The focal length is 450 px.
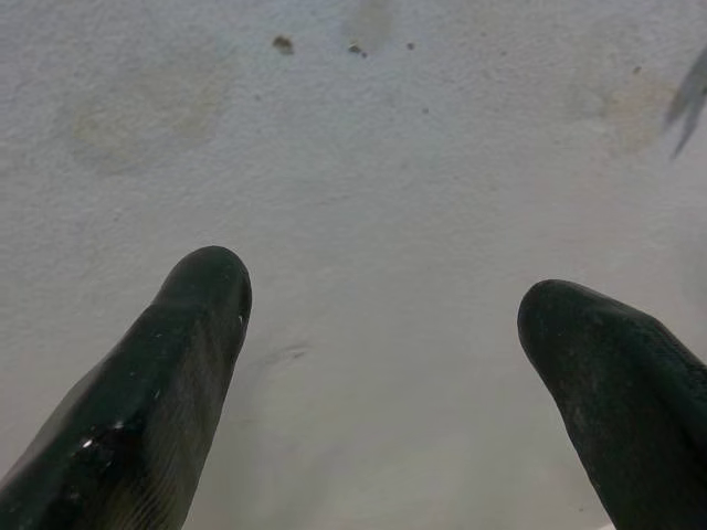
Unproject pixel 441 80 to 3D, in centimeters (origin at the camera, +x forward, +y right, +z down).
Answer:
(22.9, 4.2, -9.0)

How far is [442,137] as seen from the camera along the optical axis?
248 millimetres

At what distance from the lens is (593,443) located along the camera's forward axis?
0.256 feet

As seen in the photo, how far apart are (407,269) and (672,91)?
8.02 inches

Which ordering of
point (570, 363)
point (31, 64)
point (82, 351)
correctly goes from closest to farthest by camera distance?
point (570, 363) → point (31, 64) → point (82, 351)

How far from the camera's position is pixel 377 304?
0.978ft

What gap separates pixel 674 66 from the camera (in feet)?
0.917

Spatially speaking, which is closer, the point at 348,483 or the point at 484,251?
the point at 484,251

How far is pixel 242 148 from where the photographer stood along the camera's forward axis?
21.4cm

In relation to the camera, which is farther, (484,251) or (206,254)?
(484,251)

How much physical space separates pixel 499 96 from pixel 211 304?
0.219m

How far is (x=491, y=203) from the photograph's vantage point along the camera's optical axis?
0.936 ft

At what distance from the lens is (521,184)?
0.939ft

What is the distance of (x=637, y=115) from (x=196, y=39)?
26.7cm

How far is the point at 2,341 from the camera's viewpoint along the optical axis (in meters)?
0.223

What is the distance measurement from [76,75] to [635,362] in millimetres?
207

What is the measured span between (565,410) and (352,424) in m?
0.293

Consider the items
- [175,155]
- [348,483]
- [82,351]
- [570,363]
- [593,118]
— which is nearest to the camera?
[570,363]

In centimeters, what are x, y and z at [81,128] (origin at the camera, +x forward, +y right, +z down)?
(18.6, -11.5, -5.4)

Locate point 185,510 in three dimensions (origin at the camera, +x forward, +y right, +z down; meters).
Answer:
(0.072, -0.028, 0.041)

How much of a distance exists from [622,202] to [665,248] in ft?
0.289

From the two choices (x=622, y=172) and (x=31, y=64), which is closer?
(x=31, y=64)

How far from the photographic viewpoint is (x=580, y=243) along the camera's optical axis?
1.101ft
